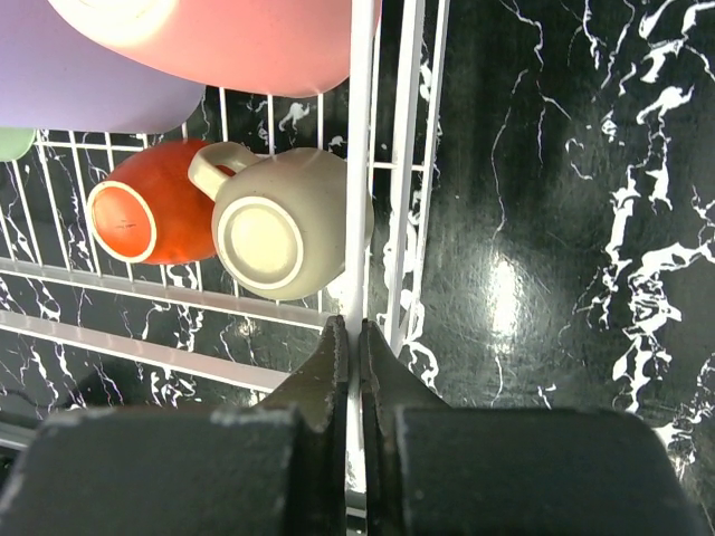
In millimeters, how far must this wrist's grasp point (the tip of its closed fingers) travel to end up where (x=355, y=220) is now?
45

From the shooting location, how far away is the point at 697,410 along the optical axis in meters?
0.246

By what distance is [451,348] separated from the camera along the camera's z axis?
280 millimetres

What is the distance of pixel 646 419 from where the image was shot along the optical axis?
10.13 inches

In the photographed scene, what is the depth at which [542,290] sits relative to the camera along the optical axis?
0.250 metres

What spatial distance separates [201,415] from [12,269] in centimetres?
45.0

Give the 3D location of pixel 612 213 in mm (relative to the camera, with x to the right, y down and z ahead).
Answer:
(130, -31, 225)

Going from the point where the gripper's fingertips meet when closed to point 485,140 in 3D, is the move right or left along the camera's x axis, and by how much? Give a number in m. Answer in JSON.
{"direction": "right", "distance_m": 0.067}

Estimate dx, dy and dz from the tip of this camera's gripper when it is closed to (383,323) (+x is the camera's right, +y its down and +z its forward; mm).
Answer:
(16, 14, 140)

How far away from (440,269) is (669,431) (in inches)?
6.51

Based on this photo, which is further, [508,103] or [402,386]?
[508,103]

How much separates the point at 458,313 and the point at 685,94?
15.6 centimetres

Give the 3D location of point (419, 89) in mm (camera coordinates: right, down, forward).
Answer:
(31, -98, 233)

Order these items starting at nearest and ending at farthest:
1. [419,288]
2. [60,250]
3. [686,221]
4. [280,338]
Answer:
[686,221] → [419,288] → [280,338] → [60,250]

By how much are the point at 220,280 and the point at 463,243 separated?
0.175 m

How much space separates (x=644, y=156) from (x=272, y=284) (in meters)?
0.189

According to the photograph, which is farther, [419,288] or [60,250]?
[60,250]

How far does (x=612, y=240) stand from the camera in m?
0.229

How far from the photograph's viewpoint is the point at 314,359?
10.6 cm

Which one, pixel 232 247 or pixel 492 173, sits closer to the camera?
pixel 232 247

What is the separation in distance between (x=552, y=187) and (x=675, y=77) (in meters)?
0.069

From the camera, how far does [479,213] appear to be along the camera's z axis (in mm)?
245

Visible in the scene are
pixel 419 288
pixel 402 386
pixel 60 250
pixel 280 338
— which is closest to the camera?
pixel 402 386

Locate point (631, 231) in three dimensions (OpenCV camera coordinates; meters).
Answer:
(0.140, -0.021, 0.225)

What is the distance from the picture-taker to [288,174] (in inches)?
7.58

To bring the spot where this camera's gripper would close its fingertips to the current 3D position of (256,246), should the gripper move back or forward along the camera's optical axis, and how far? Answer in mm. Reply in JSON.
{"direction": "forward", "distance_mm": 41}

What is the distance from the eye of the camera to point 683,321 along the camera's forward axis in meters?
0.232
